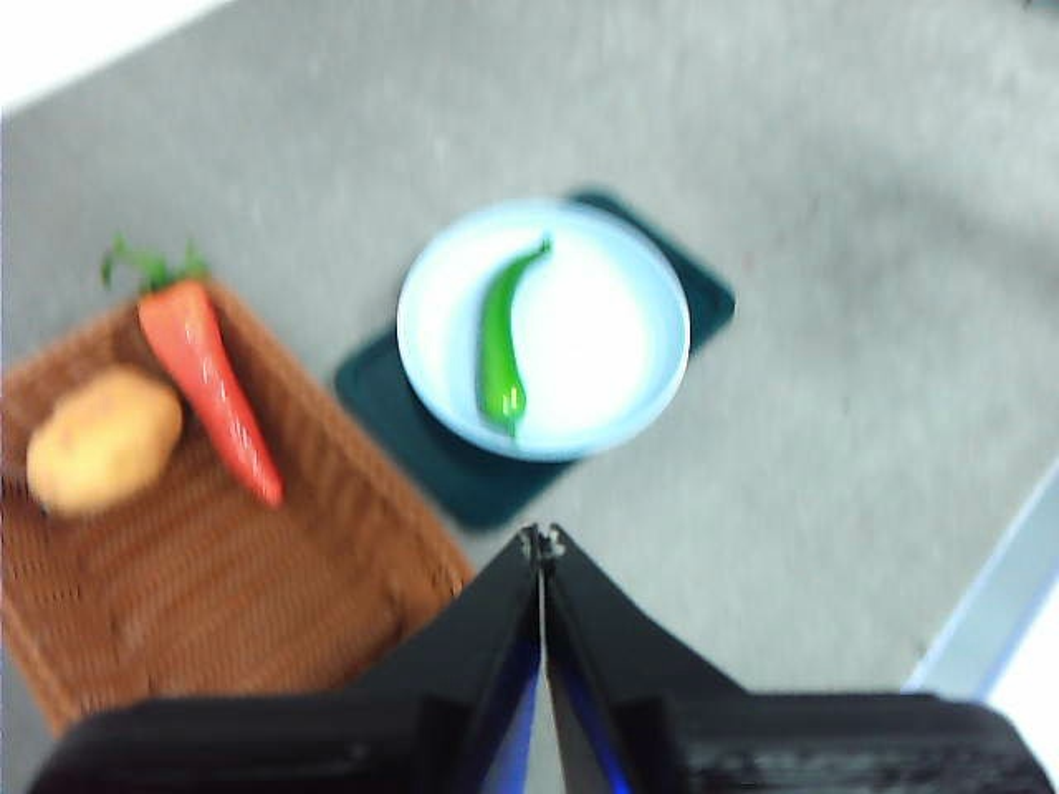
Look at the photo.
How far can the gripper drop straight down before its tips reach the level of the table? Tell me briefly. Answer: The tips are 0.329 meters up.
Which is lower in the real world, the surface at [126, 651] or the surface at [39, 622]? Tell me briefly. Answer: The surface at [126, 651] is lower.
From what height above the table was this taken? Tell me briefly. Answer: The camera is at 0.458 meters.
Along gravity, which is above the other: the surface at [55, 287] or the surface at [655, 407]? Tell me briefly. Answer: It's the surface at [655, 407].
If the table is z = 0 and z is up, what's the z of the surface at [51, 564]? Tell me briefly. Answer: Its height is 0.027 meters.
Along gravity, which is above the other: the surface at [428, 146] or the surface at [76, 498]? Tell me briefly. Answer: The surface at [76, 498] is higher.
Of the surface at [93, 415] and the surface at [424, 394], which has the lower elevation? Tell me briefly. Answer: The surface at [424, 394] is lower.
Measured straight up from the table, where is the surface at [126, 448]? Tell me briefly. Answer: It's 0.062 meters up.
